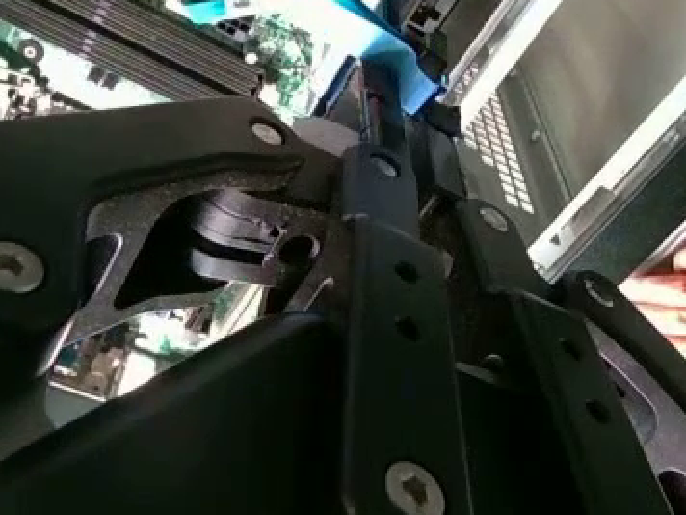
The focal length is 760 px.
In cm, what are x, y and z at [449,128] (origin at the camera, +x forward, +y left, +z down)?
(15.1, -2.1, -2.6)

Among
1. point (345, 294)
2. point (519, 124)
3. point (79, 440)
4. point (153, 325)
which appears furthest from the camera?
point (153, 325)

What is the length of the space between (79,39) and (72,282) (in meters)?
0.30

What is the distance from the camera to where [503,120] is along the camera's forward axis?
0.31 metres

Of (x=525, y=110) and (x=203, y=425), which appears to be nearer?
(x=203, y=425)

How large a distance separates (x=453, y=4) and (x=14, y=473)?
0.543 ft

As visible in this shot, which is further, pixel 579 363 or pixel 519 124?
pixel 519 124

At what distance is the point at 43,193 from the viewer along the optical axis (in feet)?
0.26

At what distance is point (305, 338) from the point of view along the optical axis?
3.41 inches

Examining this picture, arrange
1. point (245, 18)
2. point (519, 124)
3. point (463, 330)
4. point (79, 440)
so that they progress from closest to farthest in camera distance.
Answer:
point (79, 440), point (463, 330), point (519, 124), point (245, 18)

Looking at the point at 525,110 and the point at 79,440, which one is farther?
the point at 525,110

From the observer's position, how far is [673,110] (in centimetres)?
19.6

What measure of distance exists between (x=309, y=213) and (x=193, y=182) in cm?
2.0

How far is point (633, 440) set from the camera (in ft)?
0.28

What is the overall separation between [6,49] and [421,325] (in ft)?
1.08

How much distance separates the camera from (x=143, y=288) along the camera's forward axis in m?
0.10

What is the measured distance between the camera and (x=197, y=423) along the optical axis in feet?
0.23

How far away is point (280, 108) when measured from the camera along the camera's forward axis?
369 millimetres

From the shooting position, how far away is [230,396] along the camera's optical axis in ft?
0.25

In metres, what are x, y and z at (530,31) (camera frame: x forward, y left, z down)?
(0.197, -0.050, -0.060)

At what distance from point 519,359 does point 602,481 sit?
0.02m

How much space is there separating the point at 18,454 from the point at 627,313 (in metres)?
0.09

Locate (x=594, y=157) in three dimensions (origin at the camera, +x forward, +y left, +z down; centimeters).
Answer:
(26.4, -8.8, -3.5)
